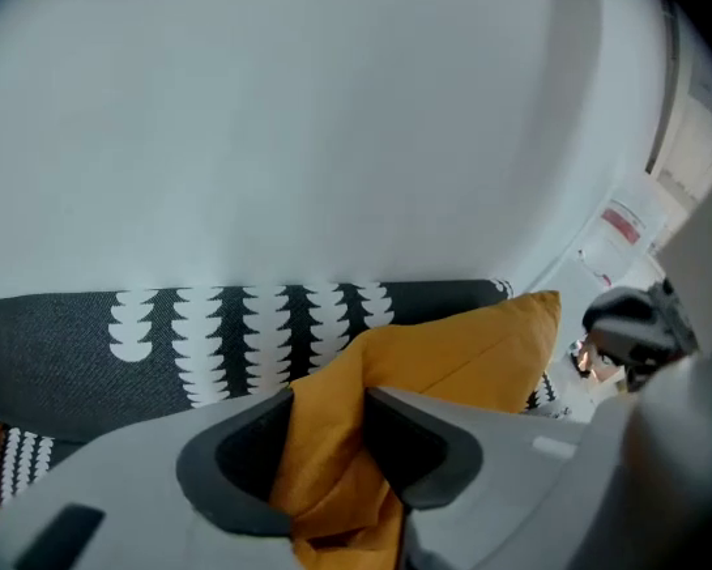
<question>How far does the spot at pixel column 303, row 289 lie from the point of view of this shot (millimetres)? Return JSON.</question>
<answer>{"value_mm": 213}</answer>
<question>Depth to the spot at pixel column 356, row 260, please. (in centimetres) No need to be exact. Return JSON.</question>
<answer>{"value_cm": 23}</answer>
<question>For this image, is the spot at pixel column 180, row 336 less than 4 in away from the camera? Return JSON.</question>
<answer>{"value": false}</answer>
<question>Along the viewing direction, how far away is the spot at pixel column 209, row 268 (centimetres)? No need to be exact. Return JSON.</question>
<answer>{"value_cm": 16}</answer>
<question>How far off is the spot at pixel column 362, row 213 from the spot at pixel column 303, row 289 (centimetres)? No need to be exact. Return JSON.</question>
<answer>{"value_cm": 10}</answer>
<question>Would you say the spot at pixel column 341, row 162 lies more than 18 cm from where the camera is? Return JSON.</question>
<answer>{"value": false}</answer>
